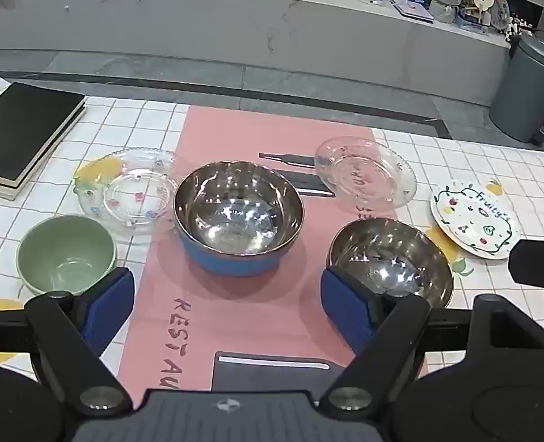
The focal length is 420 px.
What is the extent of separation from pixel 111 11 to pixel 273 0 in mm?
628

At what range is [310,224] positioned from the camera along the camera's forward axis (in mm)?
503

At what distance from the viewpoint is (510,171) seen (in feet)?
2.148

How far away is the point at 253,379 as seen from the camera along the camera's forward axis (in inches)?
14.29

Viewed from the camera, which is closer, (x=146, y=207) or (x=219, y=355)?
(x=219, y=355)

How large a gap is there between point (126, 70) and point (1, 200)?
1177 millimetres

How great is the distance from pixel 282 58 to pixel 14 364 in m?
1.493

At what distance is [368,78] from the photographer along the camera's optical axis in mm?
1624

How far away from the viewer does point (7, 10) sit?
1.340 metres

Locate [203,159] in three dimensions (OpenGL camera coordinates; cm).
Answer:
(-9.0, 8.1, -55.0)

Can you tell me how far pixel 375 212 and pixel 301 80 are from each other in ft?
3.845

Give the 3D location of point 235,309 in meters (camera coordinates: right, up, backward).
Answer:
(-0.035, -0.088, -0.411)

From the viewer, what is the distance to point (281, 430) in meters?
0.054

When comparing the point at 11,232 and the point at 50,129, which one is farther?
the point at 50,129

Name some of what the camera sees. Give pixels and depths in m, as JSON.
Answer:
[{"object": "blue-sided steel bowl", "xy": [238, 216], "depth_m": 0.444}]

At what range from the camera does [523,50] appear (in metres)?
1.365

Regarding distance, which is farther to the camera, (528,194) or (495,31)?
(495,31)

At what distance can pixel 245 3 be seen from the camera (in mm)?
1401
